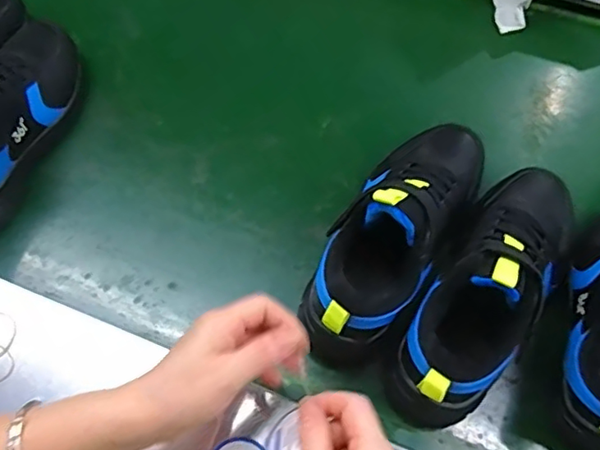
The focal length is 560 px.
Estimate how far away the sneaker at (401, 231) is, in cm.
51.1
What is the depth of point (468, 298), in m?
0.444
